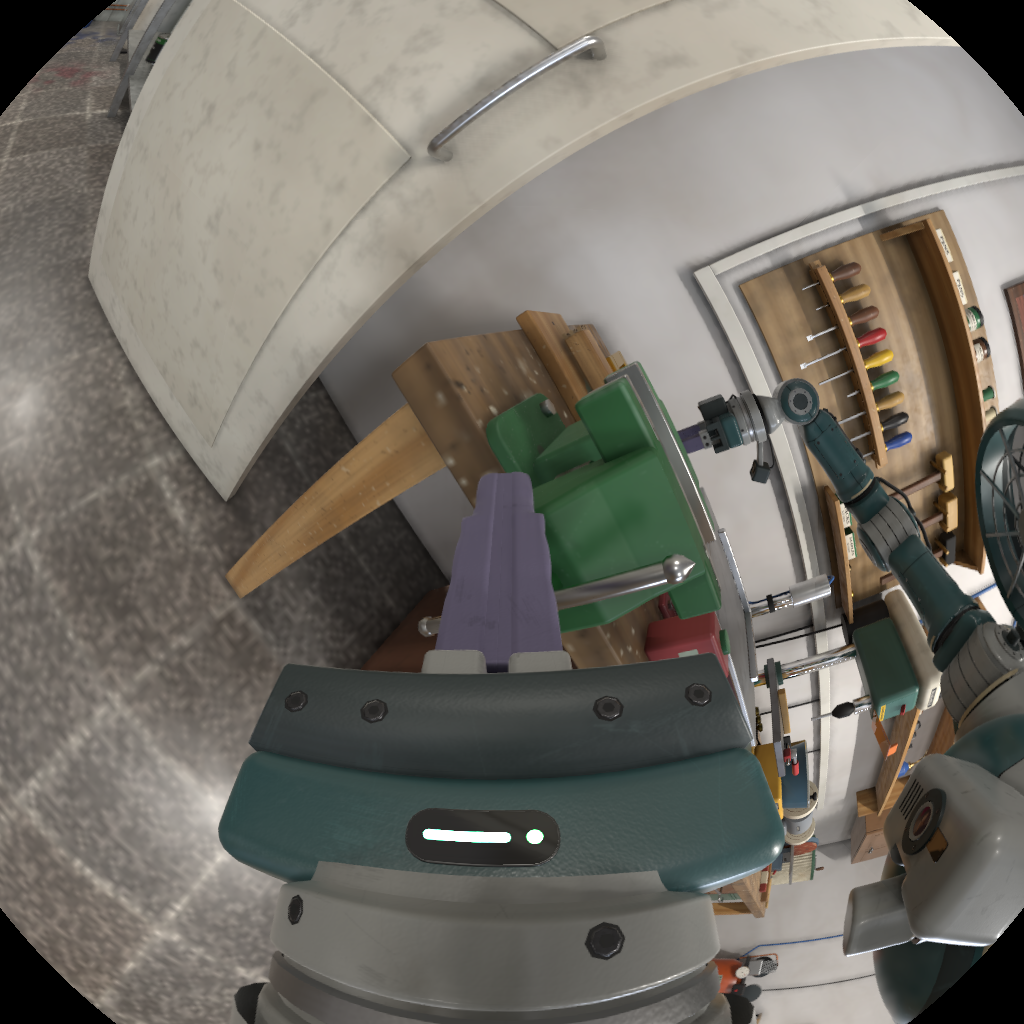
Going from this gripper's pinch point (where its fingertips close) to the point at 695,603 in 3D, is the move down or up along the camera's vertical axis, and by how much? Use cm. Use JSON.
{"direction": "down", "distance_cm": 6.2}

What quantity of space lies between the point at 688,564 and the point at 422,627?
0.15 m

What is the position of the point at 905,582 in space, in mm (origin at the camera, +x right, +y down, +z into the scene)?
(455, 81, 281)

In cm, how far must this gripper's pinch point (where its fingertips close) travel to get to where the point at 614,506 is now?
5.3

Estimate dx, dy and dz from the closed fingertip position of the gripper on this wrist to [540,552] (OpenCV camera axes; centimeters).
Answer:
(1.1, 2.1, -5.9)

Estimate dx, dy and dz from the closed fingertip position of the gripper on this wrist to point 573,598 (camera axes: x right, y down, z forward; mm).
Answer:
(30, 47, 0)

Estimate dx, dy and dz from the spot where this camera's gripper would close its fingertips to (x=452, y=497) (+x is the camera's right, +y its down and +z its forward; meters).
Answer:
(-0.182, -0.036, 1.032)

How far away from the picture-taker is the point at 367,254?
381 mm

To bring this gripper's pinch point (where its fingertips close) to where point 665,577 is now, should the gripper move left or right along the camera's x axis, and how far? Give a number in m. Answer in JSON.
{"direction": "right", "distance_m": 0.063}

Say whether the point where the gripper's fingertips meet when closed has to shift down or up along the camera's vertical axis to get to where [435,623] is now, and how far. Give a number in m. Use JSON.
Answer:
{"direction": "down", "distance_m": 0.074}

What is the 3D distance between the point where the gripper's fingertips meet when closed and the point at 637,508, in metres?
0.06

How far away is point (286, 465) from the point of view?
1.01 m

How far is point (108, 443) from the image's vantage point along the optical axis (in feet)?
1.88

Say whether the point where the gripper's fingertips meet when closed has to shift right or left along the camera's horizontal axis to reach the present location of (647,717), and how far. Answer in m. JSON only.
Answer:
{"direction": "right", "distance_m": 0.023}

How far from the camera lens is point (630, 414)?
0.569 feet

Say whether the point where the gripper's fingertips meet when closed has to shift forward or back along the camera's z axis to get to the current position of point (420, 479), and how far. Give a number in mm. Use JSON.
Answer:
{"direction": "forward", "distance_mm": 206}

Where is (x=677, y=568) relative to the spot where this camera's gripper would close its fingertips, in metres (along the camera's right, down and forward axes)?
(0.067, 0.031, -0.027)

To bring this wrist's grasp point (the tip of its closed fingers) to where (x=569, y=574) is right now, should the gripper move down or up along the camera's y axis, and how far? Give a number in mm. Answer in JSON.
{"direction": "down", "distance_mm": 41}
